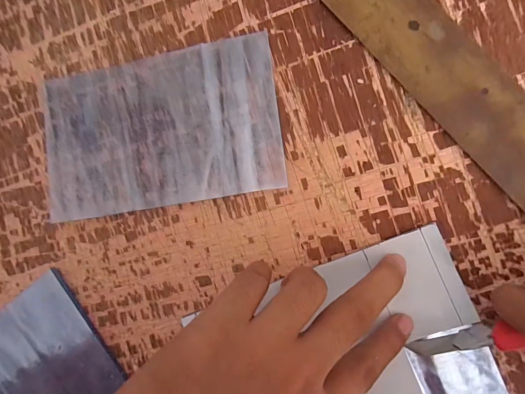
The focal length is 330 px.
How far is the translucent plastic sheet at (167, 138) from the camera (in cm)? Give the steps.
Opposite edges: (45, 146), (277, 109)
True size ≈ 16.7 cm
Apparent size = sqrt((277 - 45)^2 + (146 - 109)^2) = 235 px
Depth = focal length * true size / apparent size = 330 * 16.7 / 235 = 23.5 cm
